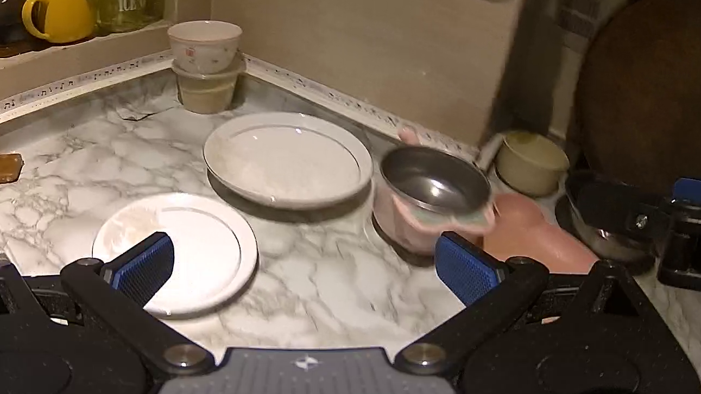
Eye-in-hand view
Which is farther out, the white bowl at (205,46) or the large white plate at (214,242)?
The white bowl

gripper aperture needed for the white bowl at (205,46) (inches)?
4 inches

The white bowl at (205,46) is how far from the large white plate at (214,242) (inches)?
11 inches

